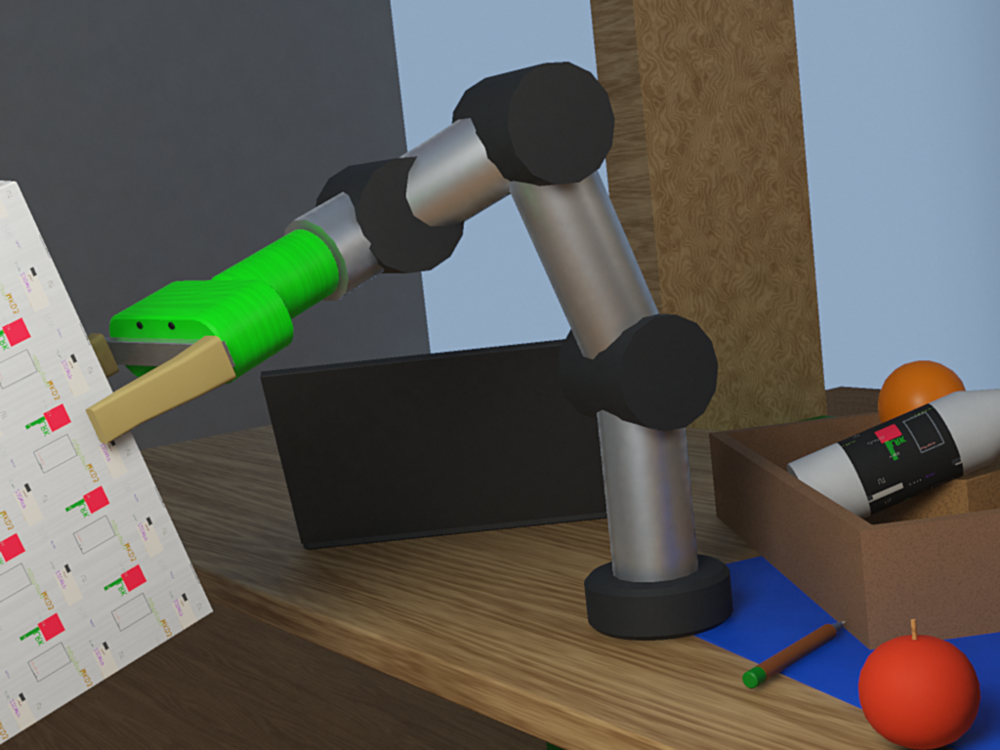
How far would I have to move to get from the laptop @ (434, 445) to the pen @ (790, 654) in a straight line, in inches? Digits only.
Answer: 18.7
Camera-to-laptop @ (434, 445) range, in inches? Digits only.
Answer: 52.1
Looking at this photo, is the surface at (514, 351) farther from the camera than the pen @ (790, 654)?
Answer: Yes.
